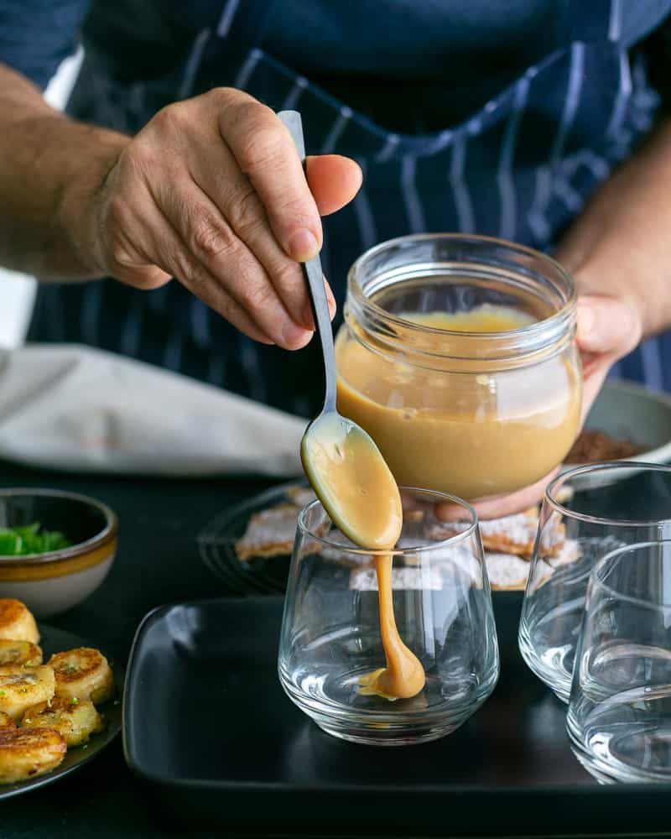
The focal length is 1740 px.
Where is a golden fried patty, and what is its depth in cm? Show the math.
Location: (65, 718)
Edge pixels: (24, 713), (101, 723)
Apparent size = sqrt((101 - 24)**2 + (723 - 713)**2) = 78 px
Actual size ~ 3.0 cm
Depth = focal length * actual size / apparent size = 1740 * 3.0 / 78 = 66.9 cm
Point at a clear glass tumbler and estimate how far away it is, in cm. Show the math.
Location: (419, 617)
Edge pixels: (344, 738), (439, 494)
Apparent size = sqrt((439 - 344)**2 + (738 - 494)**2) = 262 px
Actual size ~ 10.2 cm
Depth = focal length * actual size / apparent size = 1740 * 10.2 / 262 = 67.7 cm
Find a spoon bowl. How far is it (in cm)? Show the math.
Location: (352, 482)
Edge pixels: (317, 418), (389, 547)
Apparent size = sqrt((389 - 317)**2 + (547 - 418)**2) = 148 px
Actual size ~ 6.0 cm
Depth = focal length * actual size / apparent size = 1740 * 6.0 / 148 = 70.5 cm
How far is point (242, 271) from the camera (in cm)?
71.2
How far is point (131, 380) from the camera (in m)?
1.04
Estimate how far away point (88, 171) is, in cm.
82.1
